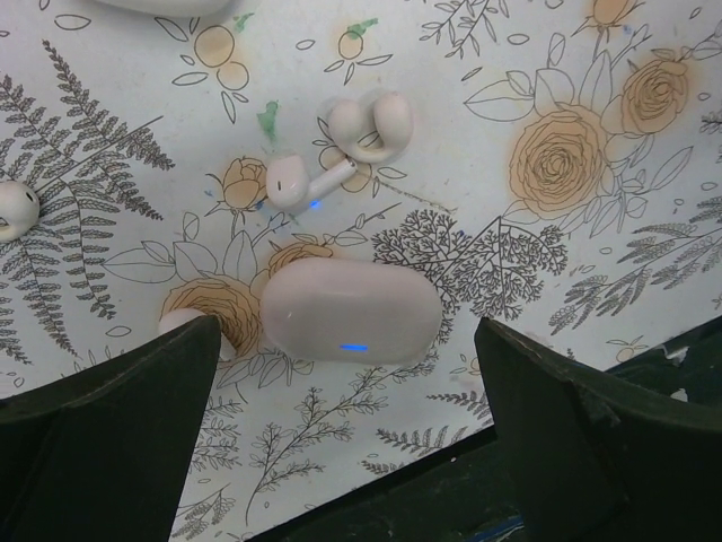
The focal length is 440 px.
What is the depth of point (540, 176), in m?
0.168
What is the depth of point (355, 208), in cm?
16.4
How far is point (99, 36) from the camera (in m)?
0.133
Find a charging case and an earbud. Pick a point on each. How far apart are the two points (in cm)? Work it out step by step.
Charging case: at (329, 309), depth ≈ 15.3 cm
Earbud: at (392, 110), depth ≈ 14.1 cm
Gap across the image ≈ 6.8 cm
Depth gap = 15.3 - 14.1 = 1.2 cm
Straight-line distance = √(gap across the image² + depth gap²) = √(6.8² + 1.2²) = 6.9 cm
